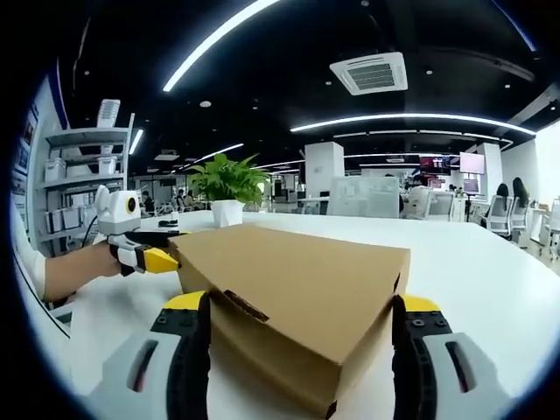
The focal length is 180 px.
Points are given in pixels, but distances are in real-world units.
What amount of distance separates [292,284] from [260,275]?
0.027 m

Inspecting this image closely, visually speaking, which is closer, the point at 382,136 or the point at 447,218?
the point at 447,218

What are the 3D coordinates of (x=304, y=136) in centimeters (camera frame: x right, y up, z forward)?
(26.1, 211.1, 482.3)

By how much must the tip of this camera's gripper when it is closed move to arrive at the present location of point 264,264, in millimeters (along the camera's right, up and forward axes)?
(-35, 15, 13)

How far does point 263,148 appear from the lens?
5.337 metres

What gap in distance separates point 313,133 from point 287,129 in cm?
79.7

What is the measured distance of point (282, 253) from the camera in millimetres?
163

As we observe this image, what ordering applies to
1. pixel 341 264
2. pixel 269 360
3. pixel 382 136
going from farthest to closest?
pixel 382 136 → pixel 341 264 → pixel 269 360

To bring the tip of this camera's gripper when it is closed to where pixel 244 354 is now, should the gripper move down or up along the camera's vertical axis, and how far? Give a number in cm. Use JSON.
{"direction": "down", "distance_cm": 3.7}

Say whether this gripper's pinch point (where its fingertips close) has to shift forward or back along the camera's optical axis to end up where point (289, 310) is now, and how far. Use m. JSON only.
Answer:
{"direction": "back", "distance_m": 0.043}

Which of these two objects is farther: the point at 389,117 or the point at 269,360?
the point at 389,117

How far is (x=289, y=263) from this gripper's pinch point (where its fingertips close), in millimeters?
26

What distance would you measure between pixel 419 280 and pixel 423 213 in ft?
7.185

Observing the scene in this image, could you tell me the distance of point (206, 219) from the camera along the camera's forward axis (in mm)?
1046

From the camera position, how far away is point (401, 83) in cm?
180.0

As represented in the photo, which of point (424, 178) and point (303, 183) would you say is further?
point (303, 183)

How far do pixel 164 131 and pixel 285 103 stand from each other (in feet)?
9.784

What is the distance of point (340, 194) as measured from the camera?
1.136 meters

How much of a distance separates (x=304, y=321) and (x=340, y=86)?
10.653 feet

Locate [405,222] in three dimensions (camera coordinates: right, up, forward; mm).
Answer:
(538, -48, 780)

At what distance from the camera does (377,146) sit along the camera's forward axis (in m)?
5.090

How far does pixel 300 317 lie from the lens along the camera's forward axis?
0.079 metres

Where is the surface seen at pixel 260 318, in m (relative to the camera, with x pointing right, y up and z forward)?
(-0.017, -0.052, 0.078)

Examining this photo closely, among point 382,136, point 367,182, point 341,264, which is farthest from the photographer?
point 382,136

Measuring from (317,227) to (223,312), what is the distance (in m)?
0.689

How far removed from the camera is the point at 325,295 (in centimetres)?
9.7

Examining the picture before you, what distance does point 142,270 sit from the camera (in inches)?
6.72
